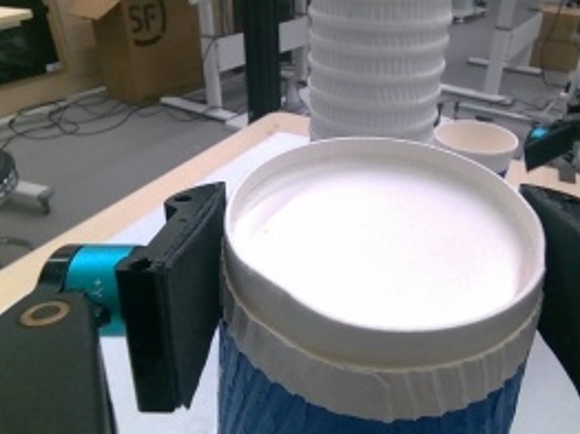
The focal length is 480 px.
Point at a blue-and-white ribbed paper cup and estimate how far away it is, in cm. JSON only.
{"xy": [384, 244], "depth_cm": 9.2}
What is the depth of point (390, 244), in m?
0.09
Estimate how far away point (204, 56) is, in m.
2.21
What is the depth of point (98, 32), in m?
2.40
